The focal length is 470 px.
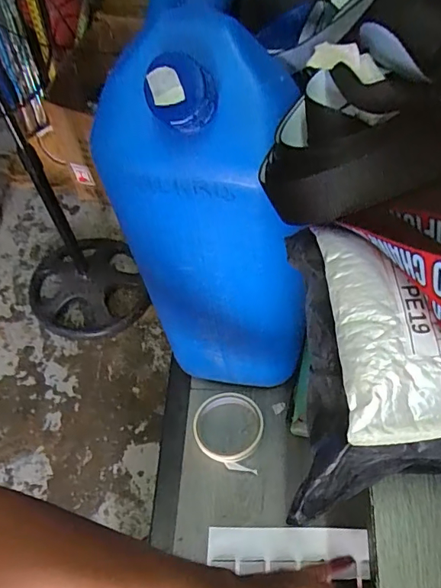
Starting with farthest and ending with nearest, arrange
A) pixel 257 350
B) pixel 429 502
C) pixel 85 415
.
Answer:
pixel 85 415 → pixel 257 350 → pixel 429 502

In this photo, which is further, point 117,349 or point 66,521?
point 117,349

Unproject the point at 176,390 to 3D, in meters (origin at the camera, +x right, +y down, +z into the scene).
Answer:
(-0.058, 0.138, 0.649)

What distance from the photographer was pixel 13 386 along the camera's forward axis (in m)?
1.585

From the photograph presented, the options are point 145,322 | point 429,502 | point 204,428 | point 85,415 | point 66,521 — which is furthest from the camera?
point 145,322

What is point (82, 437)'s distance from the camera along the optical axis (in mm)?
1468

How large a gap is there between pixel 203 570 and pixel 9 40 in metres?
2.320

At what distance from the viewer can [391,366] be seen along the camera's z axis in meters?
0.213

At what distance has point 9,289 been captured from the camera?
1.844 metres

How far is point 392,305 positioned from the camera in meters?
0.232

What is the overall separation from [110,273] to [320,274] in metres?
1.578

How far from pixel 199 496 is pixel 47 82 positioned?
79.02 inches

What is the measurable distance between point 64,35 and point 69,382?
1.396m

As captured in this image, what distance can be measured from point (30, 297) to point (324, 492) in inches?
69.07

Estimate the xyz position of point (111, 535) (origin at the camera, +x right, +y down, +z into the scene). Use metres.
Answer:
(-0.089, 0.199, 0.370)

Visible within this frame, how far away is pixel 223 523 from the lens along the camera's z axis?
0.534m

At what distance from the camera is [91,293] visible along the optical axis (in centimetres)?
175.6

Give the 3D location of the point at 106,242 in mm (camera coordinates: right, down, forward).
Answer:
(-413, -165, 1910)

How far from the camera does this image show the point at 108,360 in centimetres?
161.9

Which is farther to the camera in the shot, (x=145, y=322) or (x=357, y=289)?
(x=145, y=322)

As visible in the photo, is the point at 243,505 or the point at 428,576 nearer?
the point at 428,576

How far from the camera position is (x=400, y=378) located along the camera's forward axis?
209mm

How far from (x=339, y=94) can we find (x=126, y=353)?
4.640 ft
